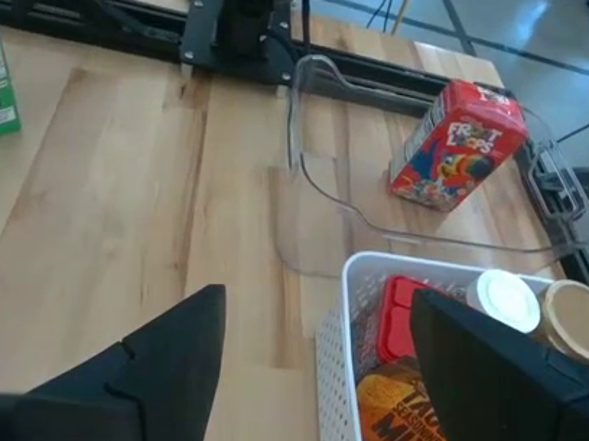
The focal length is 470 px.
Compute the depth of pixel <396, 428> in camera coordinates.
28.3 cm
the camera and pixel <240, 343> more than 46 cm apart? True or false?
false
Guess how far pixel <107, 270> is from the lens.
34.7 cm
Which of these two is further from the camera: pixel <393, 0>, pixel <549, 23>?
pixel <549, 23>
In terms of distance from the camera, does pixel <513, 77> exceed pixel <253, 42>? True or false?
true
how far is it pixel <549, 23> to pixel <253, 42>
353.3 cm
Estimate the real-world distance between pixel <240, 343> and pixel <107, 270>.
11.4 cm
